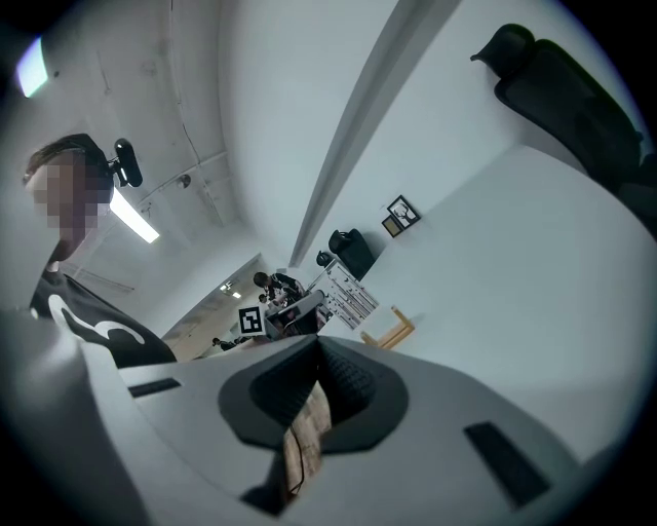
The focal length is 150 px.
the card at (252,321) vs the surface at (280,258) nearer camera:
The card at (252,321)
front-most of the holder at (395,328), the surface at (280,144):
The holder at (395,328)
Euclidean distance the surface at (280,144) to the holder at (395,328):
55 inches
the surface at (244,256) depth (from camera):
113 inches
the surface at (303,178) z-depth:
45 inches
